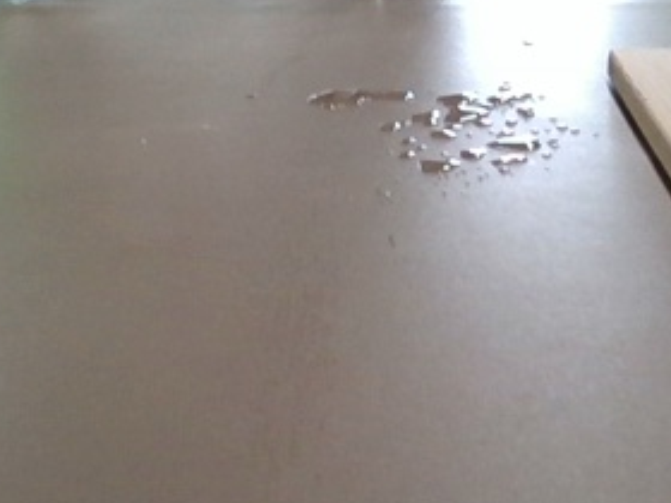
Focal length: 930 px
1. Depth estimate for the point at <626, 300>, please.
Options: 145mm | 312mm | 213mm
312mm
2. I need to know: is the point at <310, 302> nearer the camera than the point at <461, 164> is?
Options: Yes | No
Yes
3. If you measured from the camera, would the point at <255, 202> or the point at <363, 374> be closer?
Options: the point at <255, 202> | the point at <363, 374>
the point at <363, 374>
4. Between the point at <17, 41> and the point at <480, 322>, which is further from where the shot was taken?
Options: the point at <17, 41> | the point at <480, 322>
the point at <17, 41>
